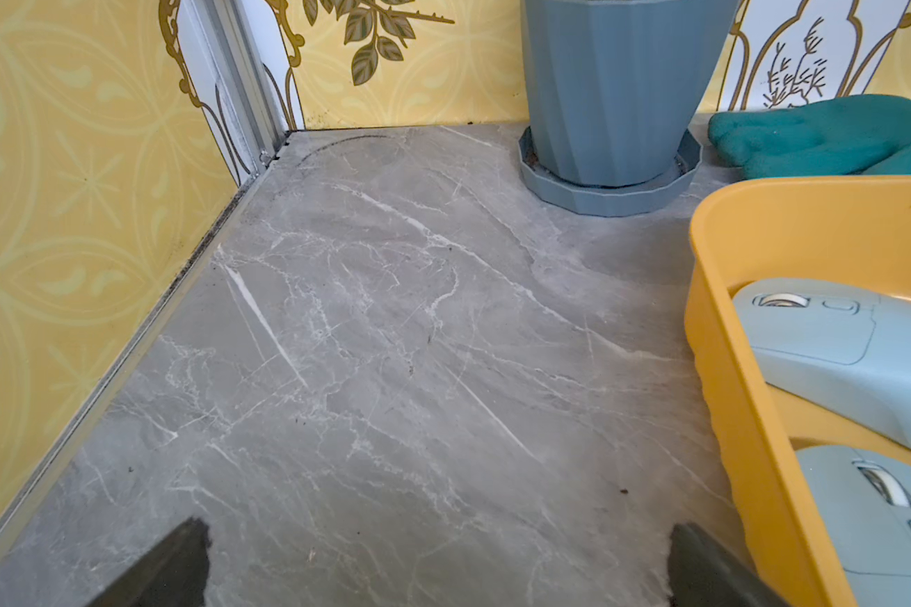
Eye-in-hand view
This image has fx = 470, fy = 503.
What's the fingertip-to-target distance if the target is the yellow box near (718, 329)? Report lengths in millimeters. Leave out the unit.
147

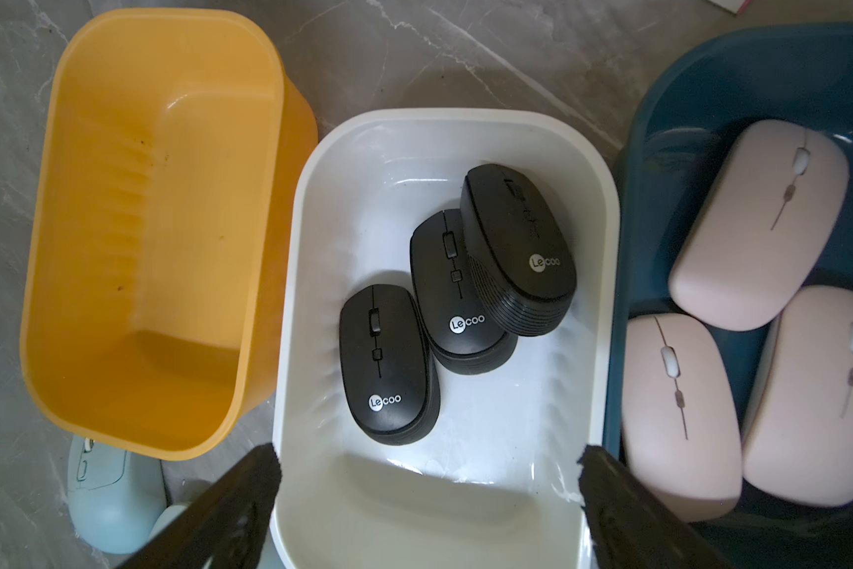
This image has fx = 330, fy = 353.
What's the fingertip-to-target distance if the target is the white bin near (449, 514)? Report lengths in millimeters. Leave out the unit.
169

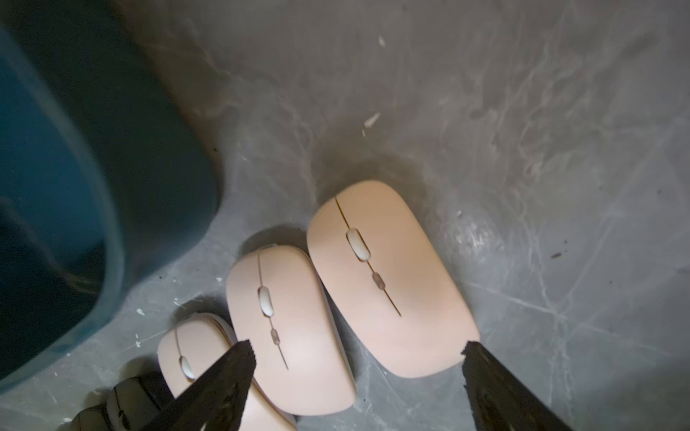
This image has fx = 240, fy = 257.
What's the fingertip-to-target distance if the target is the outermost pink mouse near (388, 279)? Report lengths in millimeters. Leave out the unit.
36

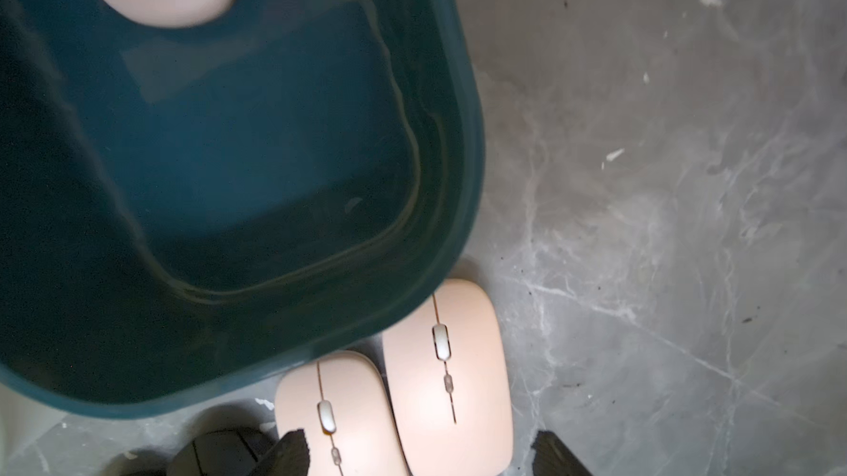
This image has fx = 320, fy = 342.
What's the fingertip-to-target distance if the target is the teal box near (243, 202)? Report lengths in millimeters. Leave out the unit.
121

